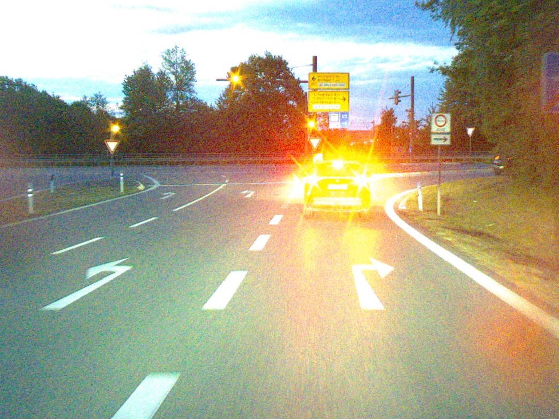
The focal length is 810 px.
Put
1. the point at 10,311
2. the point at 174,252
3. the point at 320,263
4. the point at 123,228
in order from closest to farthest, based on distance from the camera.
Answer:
the point at 10,311
the point at 320,263
the point at 174,252
the point at 123,228

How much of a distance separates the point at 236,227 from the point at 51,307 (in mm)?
11247

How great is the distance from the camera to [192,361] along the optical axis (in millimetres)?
6723

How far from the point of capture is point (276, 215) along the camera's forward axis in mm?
24549

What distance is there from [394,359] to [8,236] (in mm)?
15251

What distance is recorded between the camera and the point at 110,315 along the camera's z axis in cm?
887

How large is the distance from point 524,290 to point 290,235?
8.02m

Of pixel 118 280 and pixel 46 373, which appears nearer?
pixel 46 373

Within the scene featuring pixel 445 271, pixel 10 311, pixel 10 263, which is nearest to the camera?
pixel 10 311

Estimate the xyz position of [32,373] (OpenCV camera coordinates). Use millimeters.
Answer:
(-1915, 1217, 6481)

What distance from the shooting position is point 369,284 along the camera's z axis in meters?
10.9

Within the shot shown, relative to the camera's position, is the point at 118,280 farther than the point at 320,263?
No

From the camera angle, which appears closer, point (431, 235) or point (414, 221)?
point (431, 235)

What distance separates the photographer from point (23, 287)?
11260 mm

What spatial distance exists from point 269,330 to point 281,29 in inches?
1686

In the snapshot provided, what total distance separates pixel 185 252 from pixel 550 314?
25.7ft

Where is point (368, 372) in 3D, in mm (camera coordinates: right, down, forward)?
(694, 1205, 6317)

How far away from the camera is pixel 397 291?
10.4 m

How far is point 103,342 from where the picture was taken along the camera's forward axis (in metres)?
7.60

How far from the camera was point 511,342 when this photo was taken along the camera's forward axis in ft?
24.1

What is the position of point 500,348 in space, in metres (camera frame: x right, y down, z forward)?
(1.94, 1.17, 7.08)

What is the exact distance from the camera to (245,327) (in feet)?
26.3

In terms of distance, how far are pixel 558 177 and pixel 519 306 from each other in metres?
14.3
